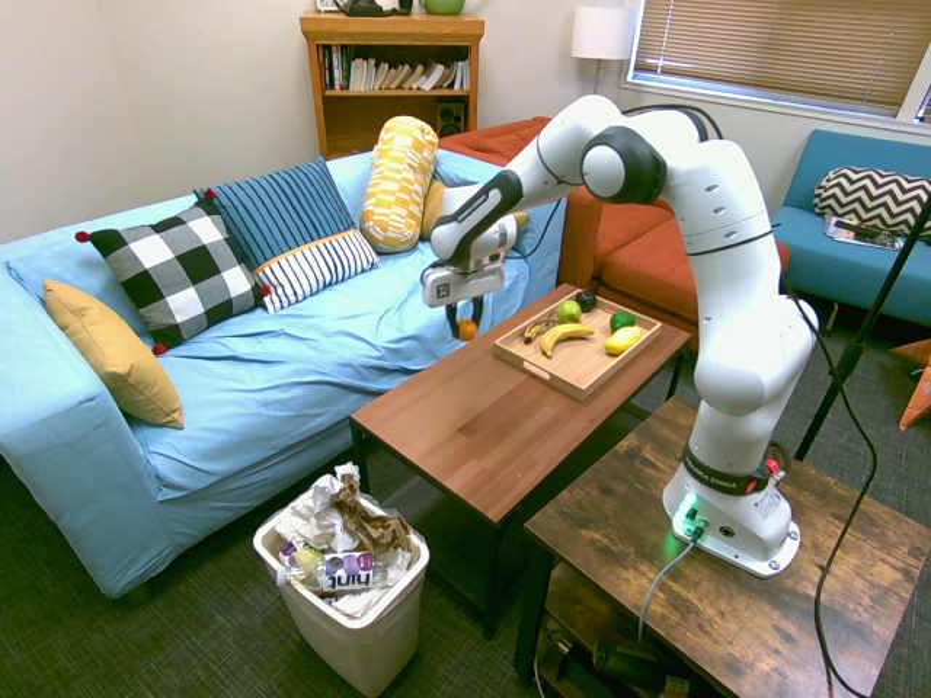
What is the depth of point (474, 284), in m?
1.280
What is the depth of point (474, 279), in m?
1.278
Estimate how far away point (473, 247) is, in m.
1.076
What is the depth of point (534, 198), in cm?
95.0
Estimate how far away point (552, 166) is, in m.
0.915
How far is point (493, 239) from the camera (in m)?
1.106
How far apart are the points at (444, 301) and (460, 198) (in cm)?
22.7
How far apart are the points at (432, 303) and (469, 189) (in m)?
0.251
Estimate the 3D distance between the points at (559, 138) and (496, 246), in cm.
28.1
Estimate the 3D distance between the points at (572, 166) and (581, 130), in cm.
5.9
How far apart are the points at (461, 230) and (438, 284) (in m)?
0.212
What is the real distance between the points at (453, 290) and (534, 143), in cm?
41.3
